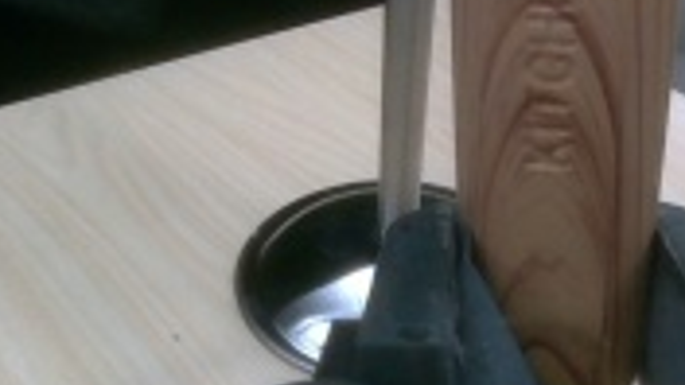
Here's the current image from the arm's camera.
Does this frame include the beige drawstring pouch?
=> no
Is a handle in the frame?
=> yes
